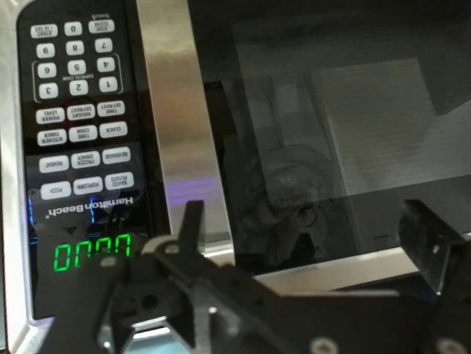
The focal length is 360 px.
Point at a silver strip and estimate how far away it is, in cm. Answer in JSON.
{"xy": [189, 165], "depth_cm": 19.3}
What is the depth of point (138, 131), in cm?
23.5
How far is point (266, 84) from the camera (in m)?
0.25
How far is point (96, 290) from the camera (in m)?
0.09
